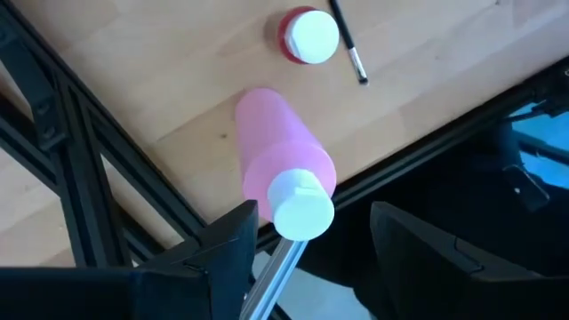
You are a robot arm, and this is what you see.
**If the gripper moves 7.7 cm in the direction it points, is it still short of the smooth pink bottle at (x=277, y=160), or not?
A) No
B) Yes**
A)

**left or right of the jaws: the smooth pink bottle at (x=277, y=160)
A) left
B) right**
A)

